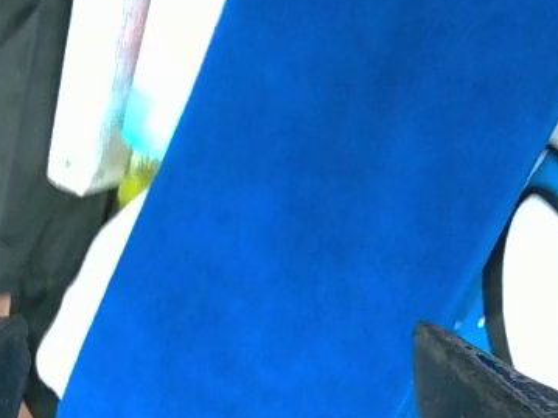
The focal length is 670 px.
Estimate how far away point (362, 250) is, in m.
0.268
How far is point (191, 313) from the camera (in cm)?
29.8
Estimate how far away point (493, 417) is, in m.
0.101
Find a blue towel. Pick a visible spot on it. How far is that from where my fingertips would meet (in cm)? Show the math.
Where the fingertips would meet: pixel (216, 333), depth ≈ 14.9 cm
Blue towel: pixel (408, 31), depth ≈ 24.9 cm
Ahead = object depth − fingertip depth = 24.9 − 14.9 = 10.0 cm
Right of the fingertips ≈ 6.7 cm
Down from the fingertips ≈ -10.0 cm
Straight-line distance = √(ahead² + right² + down²) = √(10.0² + 6.7² + (-10.0)²) = 15.6 cm
